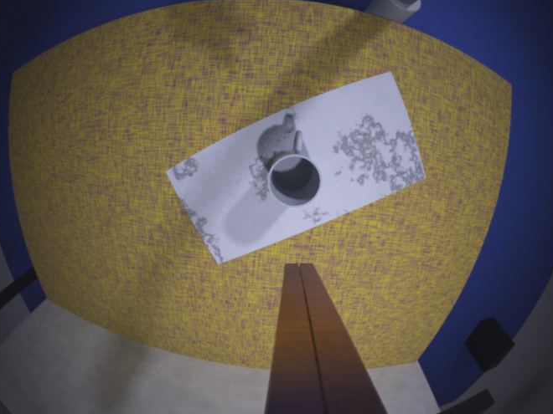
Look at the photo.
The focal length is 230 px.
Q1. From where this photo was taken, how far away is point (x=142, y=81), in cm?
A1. 37.3 cm.

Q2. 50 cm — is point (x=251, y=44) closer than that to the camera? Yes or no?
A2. Yes.

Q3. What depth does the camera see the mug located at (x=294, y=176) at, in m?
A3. 0.426 m.

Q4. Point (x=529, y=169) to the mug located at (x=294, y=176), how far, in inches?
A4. 96.0 in.

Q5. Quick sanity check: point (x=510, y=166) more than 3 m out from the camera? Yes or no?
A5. No.

